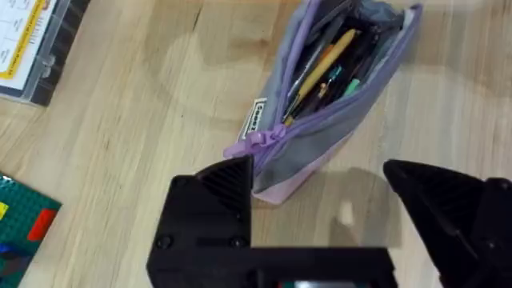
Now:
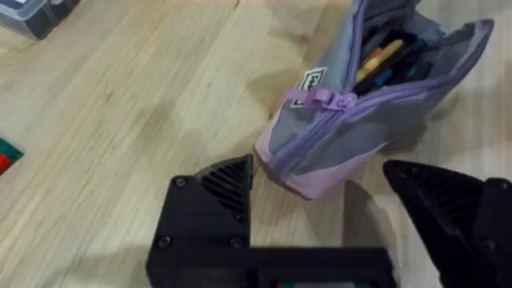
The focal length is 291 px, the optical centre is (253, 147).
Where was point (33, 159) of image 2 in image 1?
[69, 206]
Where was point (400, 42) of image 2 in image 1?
[351, 32]
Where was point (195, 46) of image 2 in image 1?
[165, 79]
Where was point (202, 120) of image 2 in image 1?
[181, 149]
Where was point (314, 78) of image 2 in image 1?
[259, 108]
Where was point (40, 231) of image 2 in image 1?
[87, 257]
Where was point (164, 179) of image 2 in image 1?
[161, 205]
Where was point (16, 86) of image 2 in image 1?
[41, 151]
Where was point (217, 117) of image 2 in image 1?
[193, 143]
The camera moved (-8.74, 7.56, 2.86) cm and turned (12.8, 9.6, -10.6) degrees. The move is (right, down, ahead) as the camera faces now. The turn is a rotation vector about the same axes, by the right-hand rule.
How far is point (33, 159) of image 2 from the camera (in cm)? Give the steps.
Same point in image 1: (69, 206)
Lens distortion: small
Without the rotation = (69, 206) rotated by (-12.8, -9.6, 10.6) degrees = (-41, 243)
Parallax in y = 243 − 159 = 84 px
Pixels from centre = 243 − 147 = 96 px
Depth = (focal length × move down − pixels from centre × move ahead) / parallax = (291 × 7.56 − 96 × 2.86) / 84 = (2199.96 − 274.56) / 84 = 1925.4 / 84 = 22.9 cm
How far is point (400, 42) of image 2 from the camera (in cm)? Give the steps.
Same point in image 1: (351, 32)
Lens distortion: small
Without the rotation = (351, 32) rotated by (-12.8, -9.6, 10.6) degrees = (307, 119)
Parallax in x = 307 − 400 = -93 px
Pixels from centre = 307 − 253 = 54 px
Depth = (focal length × move right − pixels from centre × move ahead) / parallax = (291 × (-8.74) − 54 × 2.86) / (-93) = (-2543.34 − 154.44) / (-93) = -2697.78 / (-93) = 29.0 cm
